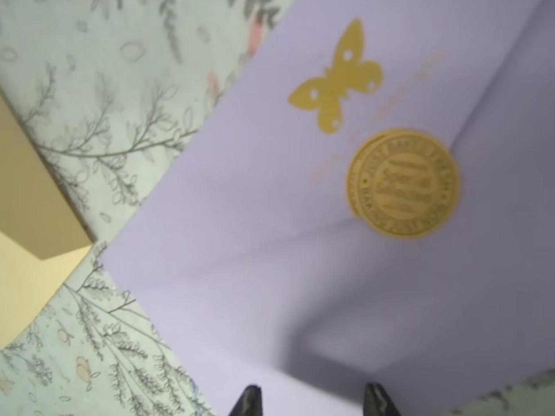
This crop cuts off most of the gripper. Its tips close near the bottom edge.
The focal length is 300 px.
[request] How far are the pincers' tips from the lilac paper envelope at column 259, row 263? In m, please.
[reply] 0.044 m away.
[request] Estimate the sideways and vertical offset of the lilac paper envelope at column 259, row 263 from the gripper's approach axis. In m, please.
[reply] Shift 0.019 m left and 0.033 m up.
